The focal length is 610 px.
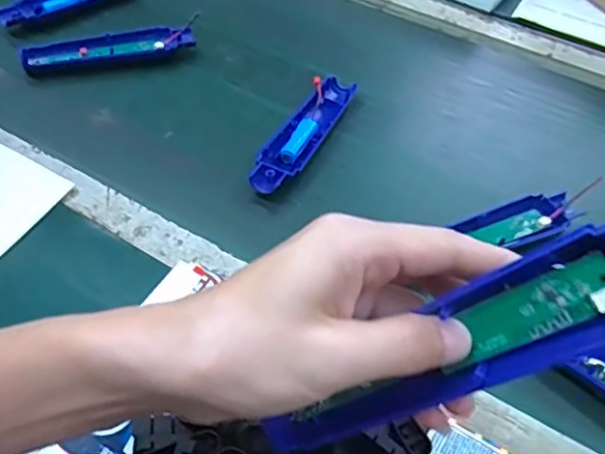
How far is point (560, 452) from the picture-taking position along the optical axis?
411mm

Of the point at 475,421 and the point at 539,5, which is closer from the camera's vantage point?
the point at 475,421

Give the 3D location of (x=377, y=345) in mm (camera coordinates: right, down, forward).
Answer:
(26, 42, 224)

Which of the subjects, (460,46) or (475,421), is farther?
(460,46)

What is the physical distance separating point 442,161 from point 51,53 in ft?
1.29

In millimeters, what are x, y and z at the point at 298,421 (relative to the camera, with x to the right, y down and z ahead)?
(-3, 87, 274)

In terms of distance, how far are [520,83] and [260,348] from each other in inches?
22.06

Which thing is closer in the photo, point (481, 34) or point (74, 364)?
point (74, 364)

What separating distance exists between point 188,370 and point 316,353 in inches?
1.76

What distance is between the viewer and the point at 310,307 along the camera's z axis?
21.9 centimetres

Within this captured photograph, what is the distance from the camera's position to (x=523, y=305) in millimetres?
245

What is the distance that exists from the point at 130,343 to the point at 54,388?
0.04 metres

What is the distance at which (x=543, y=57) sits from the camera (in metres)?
0.71

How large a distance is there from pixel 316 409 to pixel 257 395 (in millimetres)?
66

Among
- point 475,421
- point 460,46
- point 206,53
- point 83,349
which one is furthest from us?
point 460,46

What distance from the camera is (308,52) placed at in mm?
686

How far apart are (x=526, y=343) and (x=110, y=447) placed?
0.780 feet

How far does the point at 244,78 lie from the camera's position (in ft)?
2.01

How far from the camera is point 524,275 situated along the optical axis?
0.25m

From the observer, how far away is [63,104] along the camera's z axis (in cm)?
57.8

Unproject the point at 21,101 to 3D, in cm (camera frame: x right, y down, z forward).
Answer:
(-27.7, -12.4, 57.2)

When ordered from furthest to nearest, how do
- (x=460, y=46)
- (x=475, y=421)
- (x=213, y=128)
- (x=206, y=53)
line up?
(x=460, y=46), (x=206, y=53), (x=213, y=128), (x=475, y=421)

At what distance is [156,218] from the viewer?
479mm
